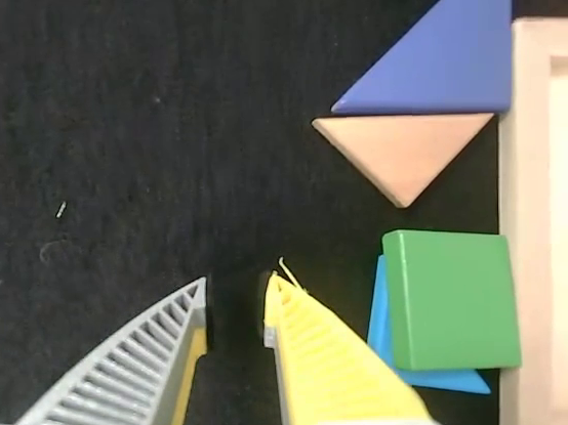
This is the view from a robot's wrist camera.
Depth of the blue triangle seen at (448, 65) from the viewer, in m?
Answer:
0.127 m
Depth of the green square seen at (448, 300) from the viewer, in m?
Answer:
0.122 m
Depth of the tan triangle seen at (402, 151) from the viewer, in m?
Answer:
0.125 m
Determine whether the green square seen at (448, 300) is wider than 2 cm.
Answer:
yes
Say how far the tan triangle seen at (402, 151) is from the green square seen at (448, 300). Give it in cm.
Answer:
4.1 cm
